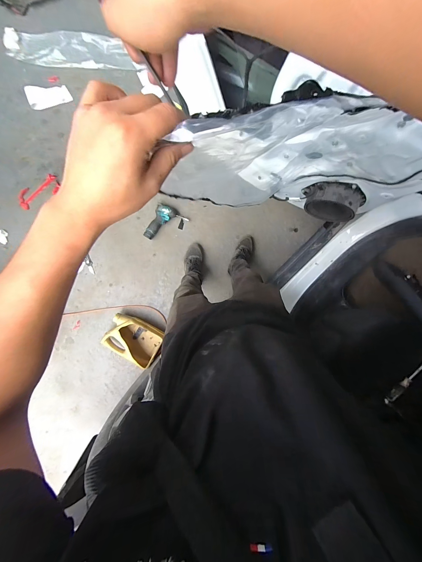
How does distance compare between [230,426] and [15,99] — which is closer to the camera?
[230,426]

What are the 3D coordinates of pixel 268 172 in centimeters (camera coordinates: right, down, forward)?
(19.1, -36.0, 73.9)

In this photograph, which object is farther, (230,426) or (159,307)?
(159,307)

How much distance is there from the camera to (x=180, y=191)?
1147 mm

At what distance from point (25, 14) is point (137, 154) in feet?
6.03

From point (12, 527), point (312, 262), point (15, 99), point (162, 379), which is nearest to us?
point (12, 527)

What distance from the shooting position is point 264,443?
22.5 centimetres

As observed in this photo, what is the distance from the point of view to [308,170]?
64.5 cm

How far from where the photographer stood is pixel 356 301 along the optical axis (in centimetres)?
98.6

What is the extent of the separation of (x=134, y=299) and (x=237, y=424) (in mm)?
1102

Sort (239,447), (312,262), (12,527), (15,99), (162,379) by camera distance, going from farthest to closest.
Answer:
(15,99) → (312,262) → (162,379) → (239,447) → (12,527)

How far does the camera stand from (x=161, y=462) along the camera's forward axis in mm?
241

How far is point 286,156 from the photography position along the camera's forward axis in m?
0.67

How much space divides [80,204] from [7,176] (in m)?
1.55

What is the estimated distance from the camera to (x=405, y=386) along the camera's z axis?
662 mm

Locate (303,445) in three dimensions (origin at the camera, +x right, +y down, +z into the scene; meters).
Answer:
(0.086, 0.153, 0.207)

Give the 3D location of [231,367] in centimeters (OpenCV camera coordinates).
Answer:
(2.8, 12.1, 31.2)

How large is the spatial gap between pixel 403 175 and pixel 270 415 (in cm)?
61.7

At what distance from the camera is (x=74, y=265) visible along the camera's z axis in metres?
0.20

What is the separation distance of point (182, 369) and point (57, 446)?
149.9 centimetres

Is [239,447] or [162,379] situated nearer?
[239,447]

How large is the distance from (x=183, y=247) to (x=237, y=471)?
3.728 ft

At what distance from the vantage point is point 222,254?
1294 mm
